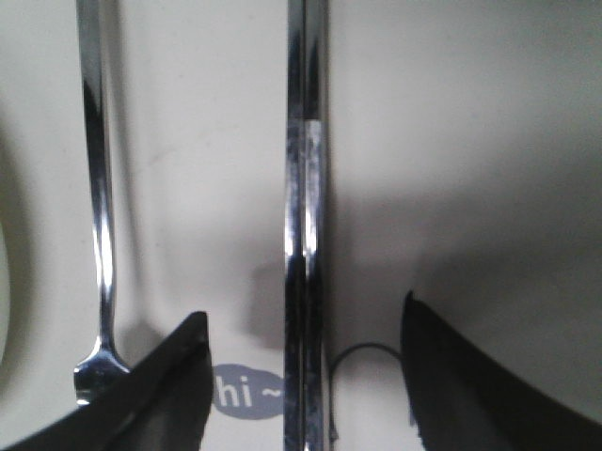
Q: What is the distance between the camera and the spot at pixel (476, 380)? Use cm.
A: Approx. 7.9 cm
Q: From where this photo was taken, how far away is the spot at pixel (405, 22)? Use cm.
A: Approx. 11.2 cm
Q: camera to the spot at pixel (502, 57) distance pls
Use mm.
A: Approx. 108 mm
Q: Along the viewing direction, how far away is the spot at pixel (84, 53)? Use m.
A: Approx. 0.136 m
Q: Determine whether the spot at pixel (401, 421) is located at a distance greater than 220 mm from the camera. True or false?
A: False
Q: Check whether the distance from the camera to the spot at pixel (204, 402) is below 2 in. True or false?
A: False
